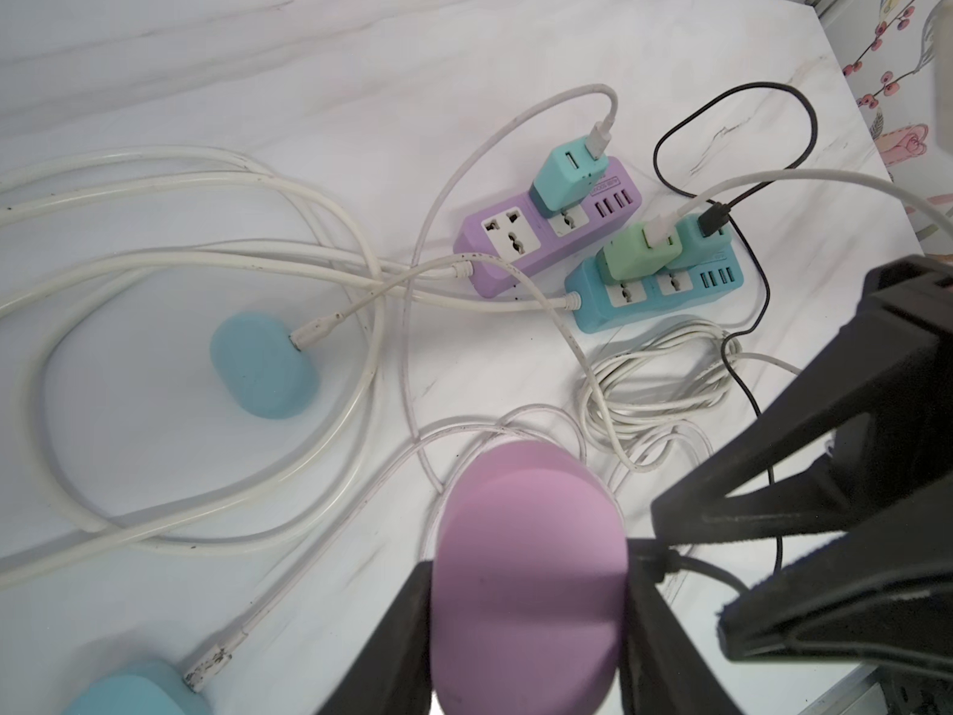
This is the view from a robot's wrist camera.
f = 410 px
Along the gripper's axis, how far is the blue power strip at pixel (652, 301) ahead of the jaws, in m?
0.24 m
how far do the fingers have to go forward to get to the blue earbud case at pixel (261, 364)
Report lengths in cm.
13 cm
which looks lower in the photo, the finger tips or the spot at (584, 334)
the finger tips
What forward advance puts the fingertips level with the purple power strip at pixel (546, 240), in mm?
238 mm
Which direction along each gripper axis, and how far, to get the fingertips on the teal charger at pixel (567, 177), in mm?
right 24 mm, up 65 mm and forward 222 mm
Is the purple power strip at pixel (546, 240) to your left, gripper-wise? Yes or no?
no
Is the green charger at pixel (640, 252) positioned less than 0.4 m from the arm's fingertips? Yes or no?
yes
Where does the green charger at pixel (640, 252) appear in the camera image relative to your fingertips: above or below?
above
